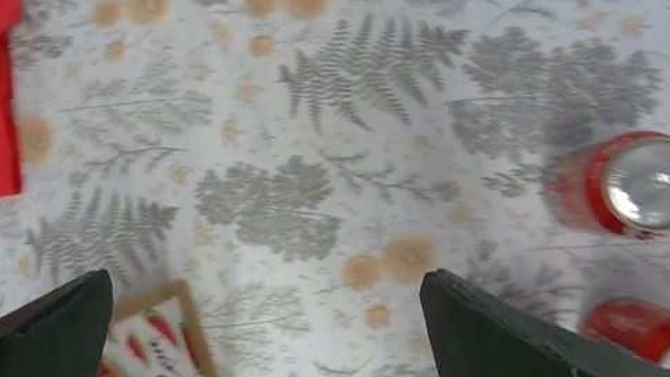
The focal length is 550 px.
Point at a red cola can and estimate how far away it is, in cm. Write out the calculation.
Pixel: (637, 185)
Endpoints: (610, 140), (646, 238)
Apparent size = sqrt((646 - 610)**2 + (238 - 140)**2) = 104 px
True size ~ 6.1 cm
Distance = focal length * true size / apparent size = 550 * 6.1 / 104 = 32.3 cm
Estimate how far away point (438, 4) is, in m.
0.445
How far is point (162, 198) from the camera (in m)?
0.495
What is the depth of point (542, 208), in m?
0.427
